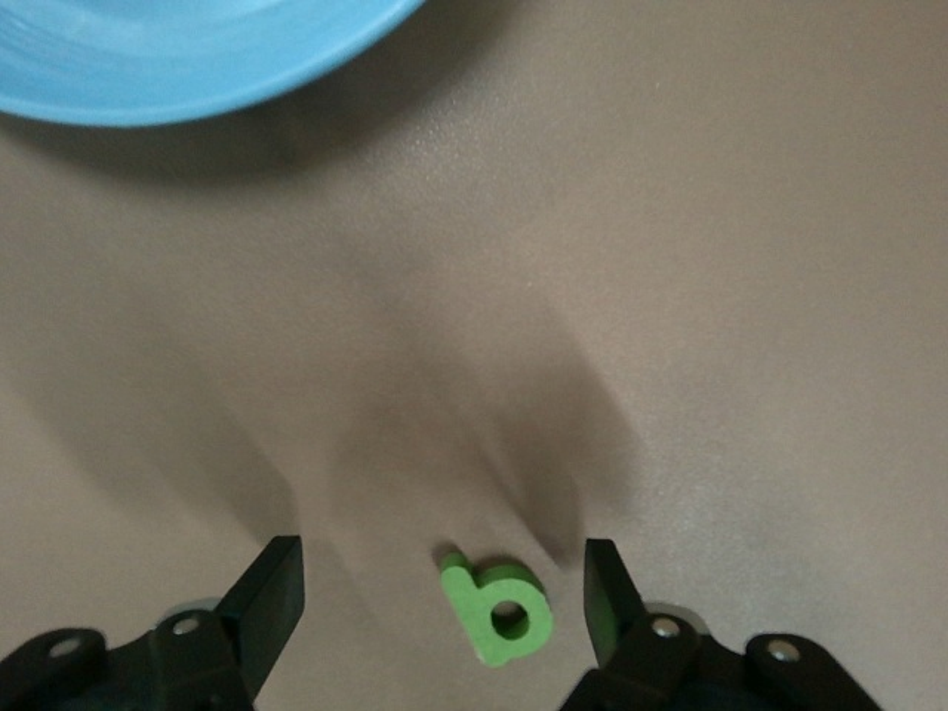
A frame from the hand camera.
Question: Given the wrist camera frame, should the end effector be moved up or down to point directly at the blue plate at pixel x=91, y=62?
Answer: Up.

Question: What's the lateral misalignment of the blue plate relative to the jaws?
Answer: It comes to 7.8 cm left.

